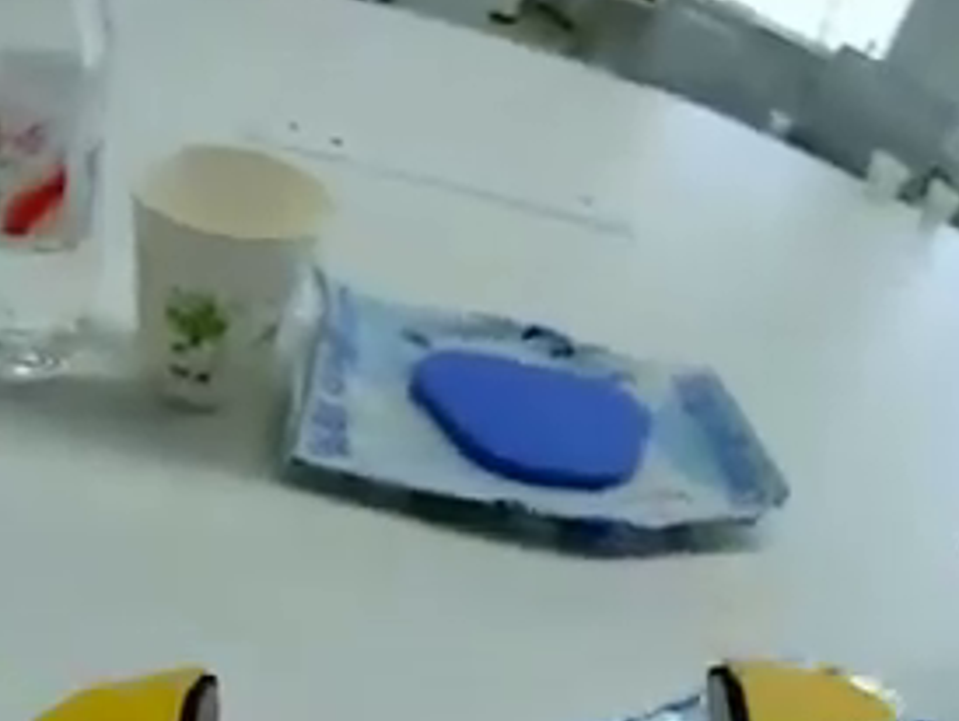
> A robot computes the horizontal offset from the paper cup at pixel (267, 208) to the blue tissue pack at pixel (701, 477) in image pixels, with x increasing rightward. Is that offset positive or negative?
Positive.
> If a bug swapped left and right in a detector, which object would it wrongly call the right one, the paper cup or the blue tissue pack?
The paper cup.
